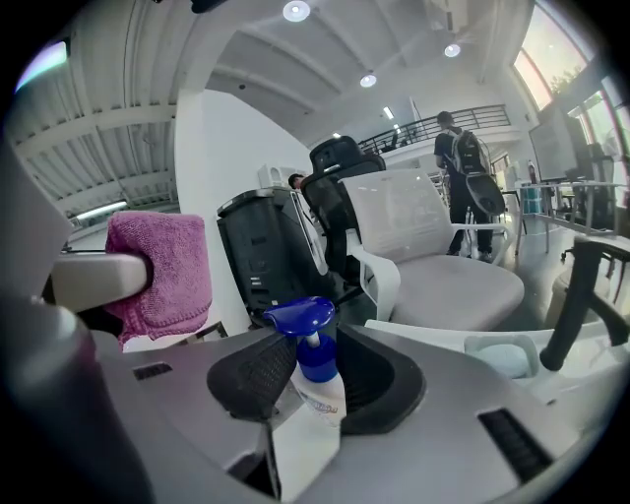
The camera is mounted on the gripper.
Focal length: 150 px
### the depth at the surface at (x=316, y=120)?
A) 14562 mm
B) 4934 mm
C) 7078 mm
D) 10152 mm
B)

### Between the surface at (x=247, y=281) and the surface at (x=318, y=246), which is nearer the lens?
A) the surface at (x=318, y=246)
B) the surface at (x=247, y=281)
B)

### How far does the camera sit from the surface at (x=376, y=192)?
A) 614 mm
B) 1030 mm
A)

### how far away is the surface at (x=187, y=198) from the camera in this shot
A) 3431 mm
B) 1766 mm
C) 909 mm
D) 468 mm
C)

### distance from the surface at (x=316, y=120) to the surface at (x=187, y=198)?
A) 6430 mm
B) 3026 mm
A)

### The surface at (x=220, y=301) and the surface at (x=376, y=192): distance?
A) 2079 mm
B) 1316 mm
B)

